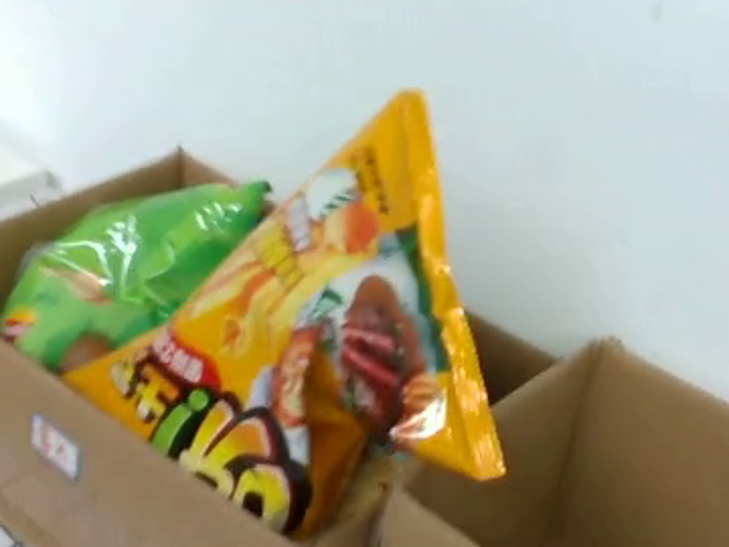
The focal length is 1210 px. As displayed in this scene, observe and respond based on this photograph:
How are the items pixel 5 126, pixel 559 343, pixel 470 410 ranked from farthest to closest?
1. pixel 5 126
2. pixel 559 343
3. pixel 470 410

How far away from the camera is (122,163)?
892mm

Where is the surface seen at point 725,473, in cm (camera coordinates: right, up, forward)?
(17.7, -9.8, 58.9)

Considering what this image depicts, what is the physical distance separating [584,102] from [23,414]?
12.75 inches

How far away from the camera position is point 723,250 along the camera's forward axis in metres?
0.578

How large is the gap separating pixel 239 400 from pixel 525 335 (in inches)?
7.84

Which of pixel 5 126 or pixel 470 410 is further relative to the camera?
pixel 5 126

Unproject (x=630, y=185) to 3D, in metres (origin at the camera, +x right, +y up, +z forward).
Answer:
(0.132, 0.044, 0.602)

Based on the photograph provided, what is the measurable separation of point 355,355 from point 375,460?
7.9cm

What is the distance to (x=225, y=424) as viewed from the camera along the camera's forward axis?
56.2 centimetres

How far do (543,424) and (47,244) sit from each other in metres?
0.302

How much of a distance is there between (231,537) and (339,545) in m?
0.050

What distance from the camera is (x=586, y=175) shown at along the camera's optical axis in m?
0.618

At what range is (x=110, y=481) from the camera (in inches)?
23.52

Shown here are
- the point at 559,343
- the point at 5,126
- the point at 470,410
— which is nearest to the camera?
the point at 470,410

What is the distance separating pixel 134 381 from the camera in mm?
603

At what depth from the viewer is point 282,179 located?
30.64 inches

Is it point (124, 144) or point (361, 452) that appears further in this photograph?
point (124, 144)

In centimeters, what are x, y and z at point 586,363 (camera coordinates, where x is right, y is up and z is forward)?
(11.4, -4.6, 62.2)

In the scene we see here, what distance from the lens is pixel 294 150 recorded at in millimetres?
764

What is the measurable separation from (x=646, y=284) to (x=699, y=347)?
0.041 m

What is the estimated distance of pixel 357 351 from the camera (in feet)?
1.736
